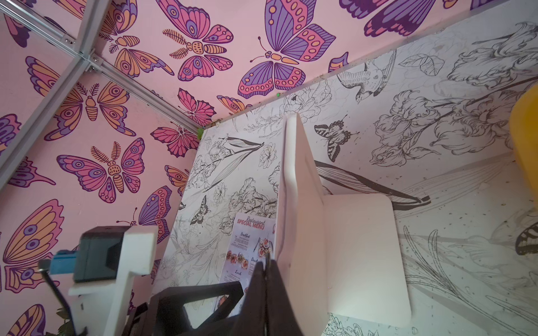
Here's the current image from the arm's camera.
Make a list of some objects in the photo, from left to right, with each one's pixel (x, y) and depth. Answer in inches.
- white plastic stand: [101, 307]; 5.0 in
- restaurant menu: [252, 236]; 15.8 in

